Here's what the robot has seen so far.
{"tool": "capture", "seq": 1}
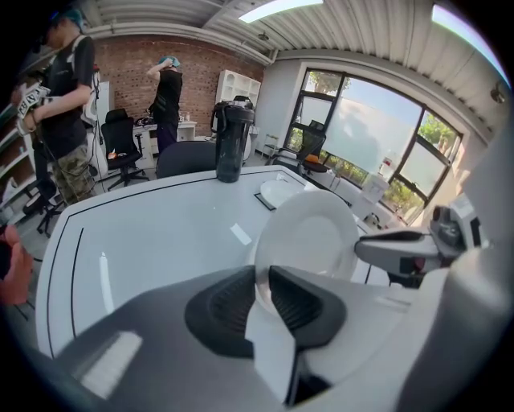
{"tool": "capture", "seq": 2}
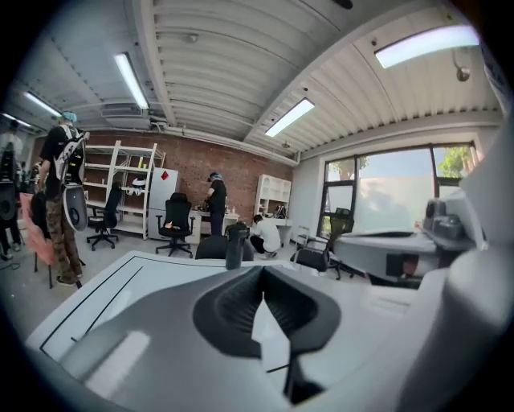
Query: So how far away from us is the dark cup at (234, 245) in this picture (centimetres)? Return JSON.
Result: {"result_cm": 46.2}
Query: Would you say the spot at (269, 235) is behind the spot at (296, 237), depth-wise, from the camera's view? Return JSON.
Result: {"result": false}
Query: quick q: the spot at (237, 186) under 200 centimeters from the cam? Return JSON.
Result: {"result": false}
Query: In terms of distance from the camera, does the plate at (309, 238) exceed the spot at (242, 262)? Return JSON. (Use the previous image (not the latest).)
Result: {"result": false}
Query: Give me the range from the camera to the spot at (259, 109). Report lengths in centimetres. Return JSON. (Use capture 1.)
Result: {"result_cm": 270.0}
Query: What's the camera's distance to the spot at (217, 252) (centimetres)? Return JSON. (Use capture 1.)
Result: {"result_cm": 17.1}
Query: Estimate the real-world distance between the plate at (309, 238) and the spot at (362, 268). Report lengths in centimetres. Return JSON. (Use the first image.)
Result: {"result_cm": 22.5}
